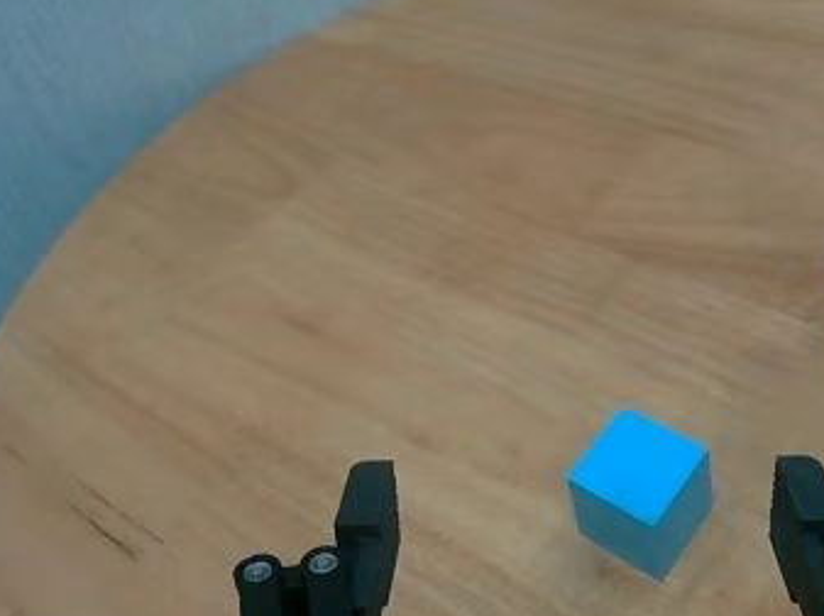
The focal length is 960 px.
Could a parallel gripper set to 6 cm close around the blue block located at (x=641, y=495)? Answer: Yep
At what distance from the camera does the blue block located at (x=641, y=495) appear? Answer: Approx. 26.4 cm
